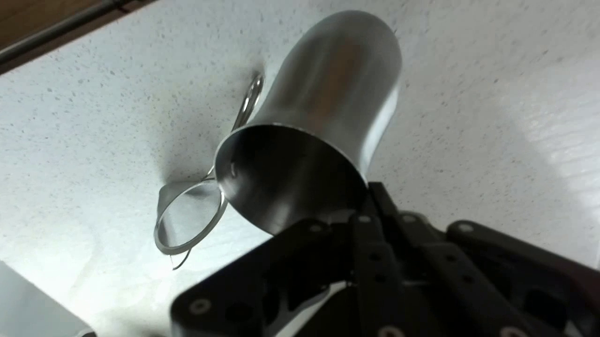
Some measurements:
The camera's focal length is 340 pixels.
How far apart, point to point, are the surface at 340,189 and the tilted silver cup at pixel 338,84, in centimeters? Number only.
6.6
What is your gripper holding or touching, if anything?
The gripper appears to be touching or gripping the rim of the metal cup.
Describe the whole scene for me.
A shiny metal cup is tilted with its open end facing the camera, above a pale speckled surface. A small round strainer with a metal handle lies beside it. Black gripper parts reach in from the bottom of the view.
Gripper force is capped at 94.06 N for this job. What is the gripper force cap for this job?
94.06 N
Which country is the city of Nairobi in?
Nairobi is in Kenya.
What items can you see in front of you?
Metal cup, small strainer, speckled countertop, black gripper
